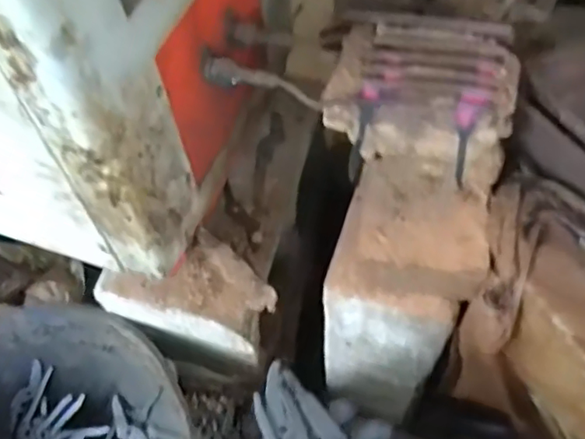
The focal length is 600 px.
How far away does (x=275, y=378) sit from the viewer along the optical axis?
459 millimetres

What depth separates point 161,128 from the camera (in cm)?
52.4

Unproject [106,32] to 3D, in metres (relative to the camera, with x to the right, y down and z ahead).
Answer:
(-0.130, -0.131, 0.423)

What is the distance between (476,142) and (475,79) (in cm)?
6.3

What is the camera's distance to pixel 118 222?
53.6 cm

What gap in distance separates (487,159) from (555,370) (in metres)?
0.19

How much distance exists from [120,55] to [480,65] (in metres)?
0.32

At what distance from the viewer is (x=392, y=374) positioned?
681 millimetres

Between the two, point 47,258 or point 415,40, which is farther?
point 47,258

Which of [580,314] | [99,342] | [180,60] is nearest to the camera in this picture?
[580,314]

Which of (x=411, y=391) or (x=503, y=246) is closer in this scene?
(x=503, y=246)

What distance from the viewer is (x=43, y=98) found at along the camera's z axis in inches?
16.48

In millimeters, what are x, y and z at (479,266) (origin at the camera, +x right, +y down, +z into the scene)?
(157, 39, 504)

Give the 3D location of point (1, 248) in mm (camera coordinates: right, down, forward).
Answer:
(-511, 51, 1062)

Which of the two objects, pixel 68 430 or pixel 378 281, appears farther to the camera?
pixel 68 430

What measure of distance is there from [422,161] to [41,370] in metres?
0.56

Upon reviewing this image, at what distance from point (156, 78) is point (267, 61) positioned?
261 mm

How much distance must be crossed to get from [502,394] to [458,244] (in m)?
0.18

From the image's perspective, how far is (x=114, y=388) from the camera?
830mm

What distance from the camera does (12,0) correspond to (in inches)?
13.84

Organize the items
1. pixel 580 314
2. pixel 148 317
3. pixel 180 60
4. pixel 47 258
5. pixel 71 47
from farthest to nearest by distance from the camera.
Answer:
pixel 47 258, pixel 148 317, pixel 180 60, pixel 580 314, pixel 71 47

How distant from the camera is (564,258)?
0.51 m

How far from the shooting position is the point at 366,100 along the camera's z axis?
55.4cm
